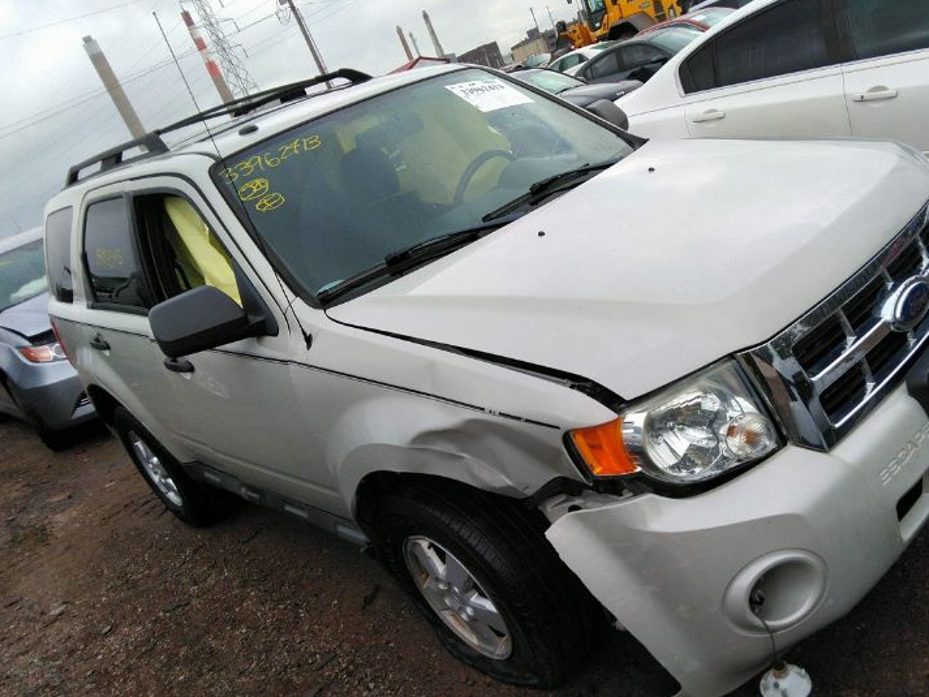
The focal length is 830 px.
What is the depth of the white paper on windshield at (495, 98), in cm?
336.5
